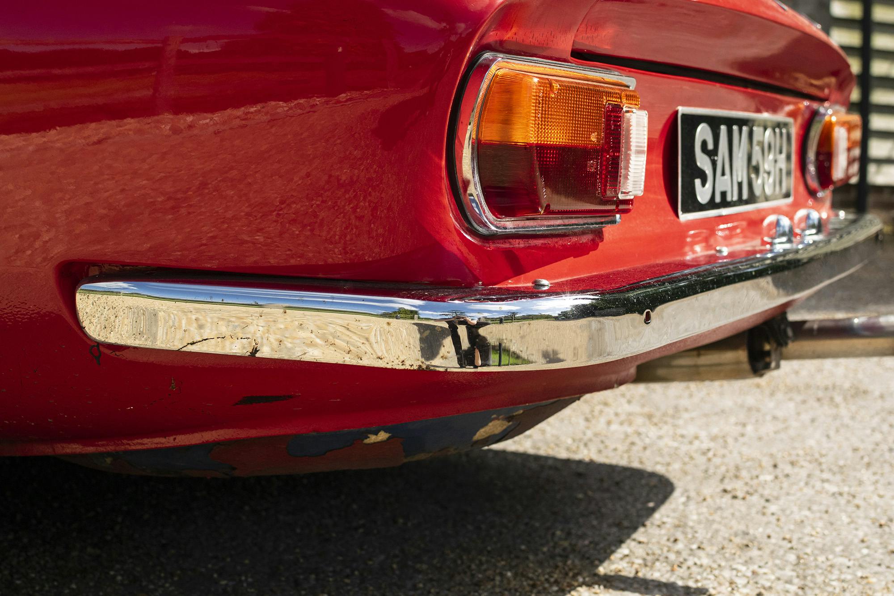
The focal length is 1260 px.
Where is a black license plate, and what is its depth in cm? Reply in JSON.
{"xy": [732, 161], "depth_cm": 183.8}
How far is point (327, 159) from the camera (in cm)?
134.4
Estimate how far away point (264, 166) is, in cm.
134.5
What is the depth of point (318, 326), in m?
1.31
